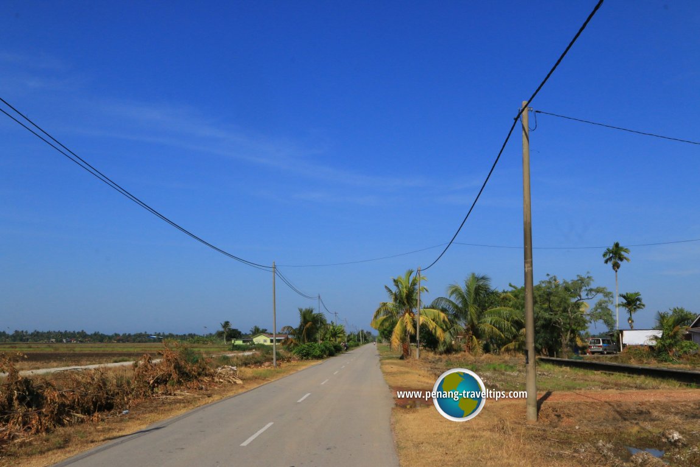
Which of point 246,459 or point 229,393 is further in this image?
point 229,393

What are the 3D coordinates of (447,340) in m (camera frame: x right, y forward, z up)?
(8.78, 47.78, -9.63)

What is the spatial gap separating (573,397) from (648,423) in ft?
14.6

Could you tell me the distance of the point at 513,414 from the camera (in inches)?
529

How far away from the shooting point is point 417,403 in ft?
56.0

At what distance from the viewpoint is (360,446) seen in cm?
1009

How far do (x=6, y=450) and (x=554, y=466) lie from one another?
9.92 m

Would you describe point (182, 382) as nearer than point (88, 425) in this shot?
No

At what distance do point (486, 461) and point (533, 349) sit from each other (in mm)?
4353

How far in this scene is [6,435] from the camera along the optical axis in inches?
439

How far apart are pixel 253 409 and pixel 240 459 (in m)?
7.07

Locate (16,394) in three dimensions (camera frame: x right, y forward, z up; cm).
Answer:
(-790, 1257, -380)

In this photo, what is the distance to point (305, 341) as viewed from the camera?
61.0 m

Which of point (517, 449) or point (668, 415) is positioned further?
point (668, 415)

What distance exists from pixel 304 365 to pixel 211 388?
72.2 ft

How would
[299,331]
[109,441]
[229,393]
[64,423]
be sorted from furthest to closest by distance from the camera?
[299,331]
[229,393]
[64,423]
[109,441]

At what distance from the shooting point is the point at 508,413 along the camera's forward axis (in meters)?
13.6

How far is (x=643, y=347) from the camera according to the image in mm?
40562

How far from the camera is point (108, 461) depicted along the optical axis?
901 centimetres

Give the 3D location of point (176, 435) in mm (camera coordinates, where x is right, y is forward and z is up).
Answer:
(-3717, 11406, -4337)

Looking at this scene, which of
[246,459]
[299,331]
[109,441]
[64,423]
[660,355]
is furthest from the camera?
[299,331]

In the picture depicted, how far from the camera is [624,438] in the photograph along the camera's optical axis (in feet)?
36.0

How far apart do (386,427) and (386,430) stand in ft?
1.47
